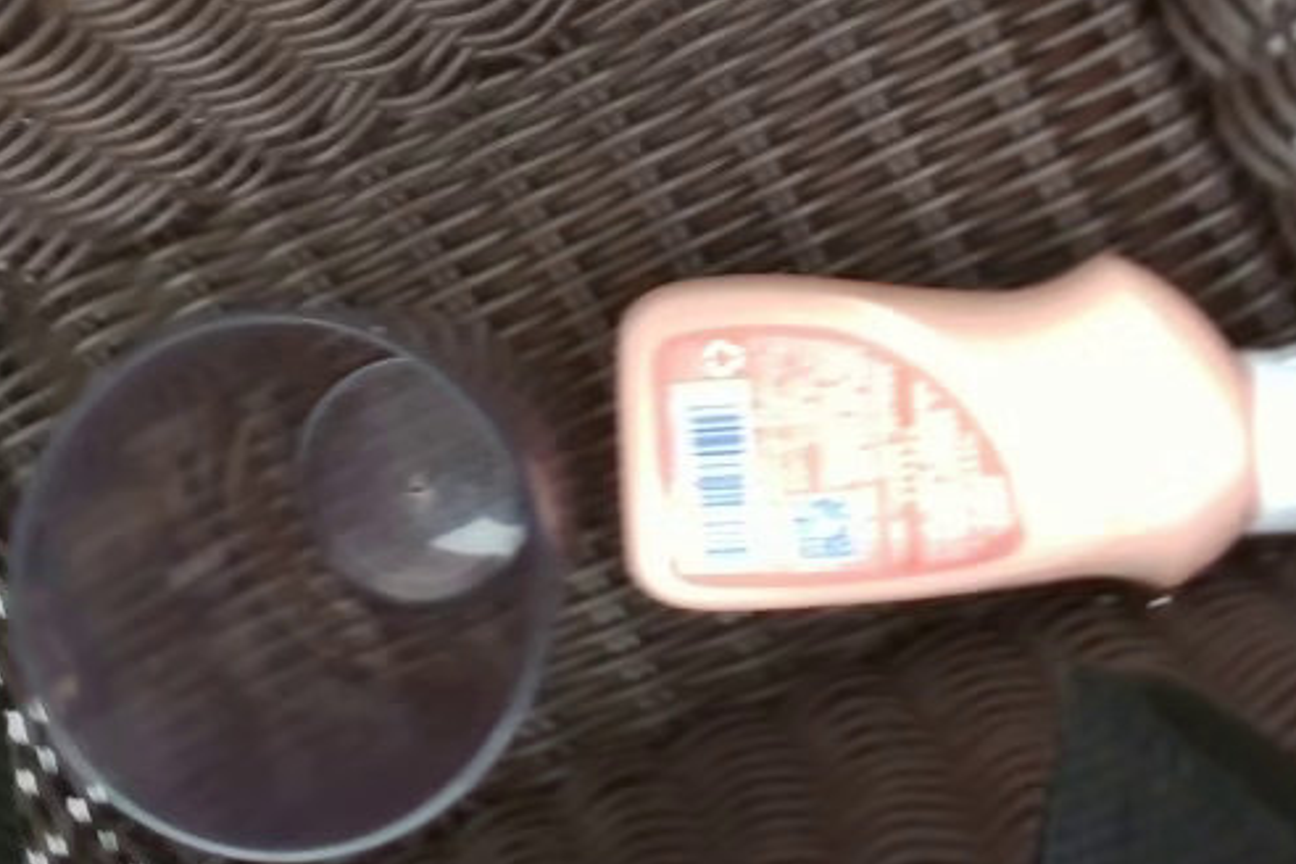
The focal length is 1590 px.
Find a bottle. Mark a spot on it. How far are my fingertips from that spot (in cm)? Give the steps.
Where the fingertips would meet: at (525, 725), depth ≈ 12.4 cm
Bottle: at (836, 443), depth ≈ 25.1 cm
Forward = object depth - fingertip depth = 25.1 - 12.4 = 12.7 cm
Right of the fingertips ≈ 5.2 cm
Down from the fingertips ≈ -1.3 cm
Total distance = √(forward² + right² + down²) = √(12.7² + 5.2² + (-1.3)²) = 13.8 cm
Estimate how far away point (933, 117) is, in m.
0.28
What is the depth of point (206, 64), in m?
0.27
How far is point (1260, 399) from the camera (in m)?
0.25
